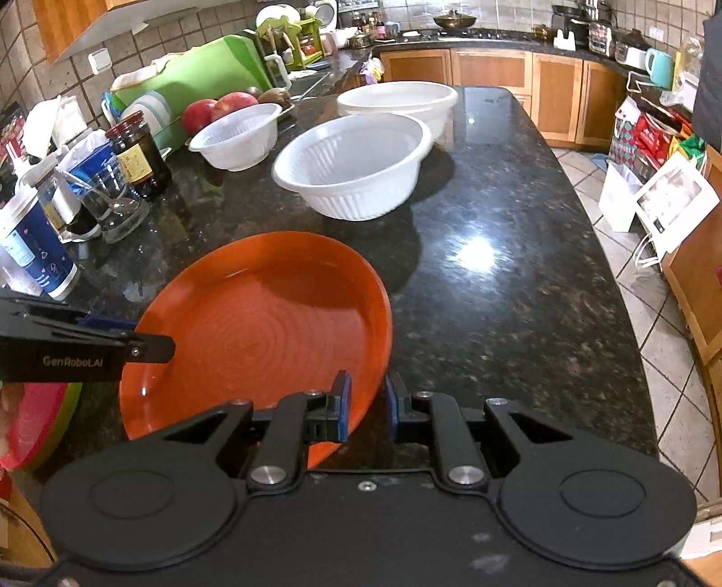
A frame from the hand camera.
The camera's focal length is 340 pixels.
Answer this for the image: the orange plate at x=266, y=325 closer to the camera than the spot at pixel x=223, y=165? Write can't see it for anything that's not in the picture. Yep
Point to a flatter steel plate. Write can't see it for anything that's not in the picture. can't see it
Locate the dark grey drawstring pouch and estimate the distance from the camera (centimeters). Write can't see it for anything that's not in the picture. can't see it
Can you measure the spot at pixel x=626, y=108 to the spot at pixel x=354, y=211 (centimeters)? 249.8
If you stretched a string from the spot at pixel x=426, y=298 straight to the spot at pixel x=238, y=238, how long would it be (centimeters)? 18.8
